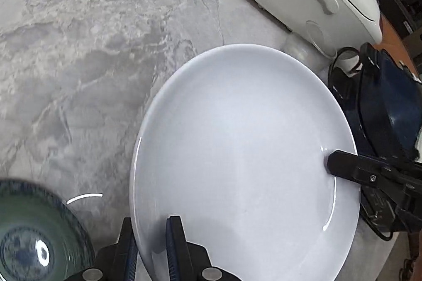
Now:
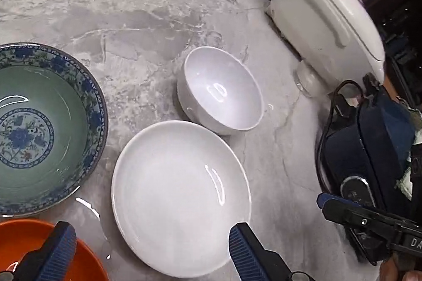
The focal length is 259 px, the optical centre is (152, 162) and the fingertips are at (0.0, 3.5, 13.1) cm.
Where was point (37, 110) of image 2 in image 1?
[27, 226]
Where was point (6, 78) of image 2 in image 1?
out of view
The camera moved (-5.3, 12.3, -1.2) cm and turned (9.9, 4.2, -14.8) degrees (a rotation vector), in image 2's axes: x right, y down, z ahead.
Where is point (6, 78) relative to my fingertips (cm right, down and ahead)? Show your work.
Same point in image 1: out of view, so can't triangulate
Depth ≈ 21.9 cm
Right of the camera ≈ -14.6 cm
Down from the camera ≈ -8.4 cm
From the fingertips = (right, down, depth) − fingertips = (-14.6, -8.4, 21.9) − (0.0, 3.5, 13.1) = (-14.6, -11.9, 8.8) cm
If I closed now, would that point be between the fingertips? no
